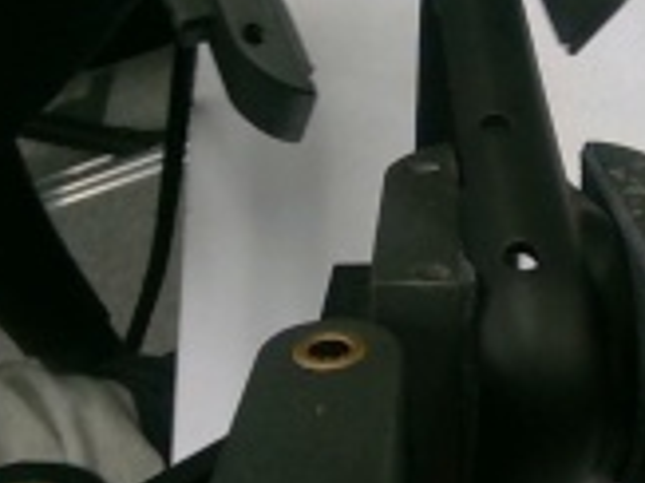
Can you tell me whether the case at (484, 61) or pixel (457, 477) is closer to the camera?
pixel (457, 477)

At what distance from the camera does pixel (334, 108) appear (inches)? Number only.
15.4

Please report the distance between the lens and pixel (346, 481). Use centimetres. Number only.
6.2

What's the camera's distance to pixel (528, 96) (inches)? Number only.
4.0

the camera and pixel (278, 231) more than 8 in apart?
Yes

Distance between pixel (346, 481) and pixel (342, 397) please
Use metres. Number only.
0.010

